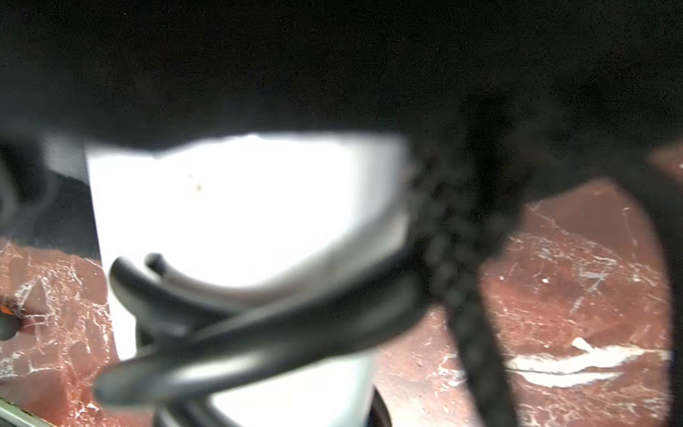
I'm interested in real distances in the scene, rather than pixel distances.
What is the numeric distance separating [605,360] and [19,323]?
1.711 ft

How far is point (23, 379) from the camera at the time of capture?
33.7 centimetres

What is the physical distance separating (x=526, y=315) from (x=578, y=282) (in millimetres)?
34

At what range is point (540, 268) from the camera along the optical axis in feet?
0.858

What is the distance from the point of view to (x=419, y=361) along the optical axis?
10.51 inches

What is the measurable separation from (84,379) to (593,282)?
42.8 cm

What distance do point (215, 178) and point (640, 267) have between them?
279 millimetres

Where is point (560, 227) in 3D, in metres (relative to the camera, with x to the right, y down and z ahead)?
(0.131, 0.010, 0.262)

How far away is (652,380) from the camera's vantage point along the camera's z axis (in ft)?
0.804

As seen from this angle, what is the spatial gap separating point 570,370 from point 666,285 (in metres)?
0.067

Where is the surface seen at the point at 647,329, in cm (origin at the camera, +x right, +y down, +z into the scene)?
(17.1, 6.4, 24.9)

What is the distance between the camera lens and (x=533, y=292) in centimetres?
26.1

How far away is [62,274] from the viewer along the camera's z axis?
339 millimetres

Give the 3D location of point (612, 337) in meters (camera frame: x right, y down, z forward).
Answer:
(0.155, 0.070, 0.251)

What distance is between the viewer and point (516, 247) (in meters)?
0.265

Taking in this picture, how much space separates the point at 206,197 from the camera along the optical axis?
48 mm

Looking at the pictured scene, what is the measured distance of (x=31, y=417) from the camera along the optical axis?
331mm
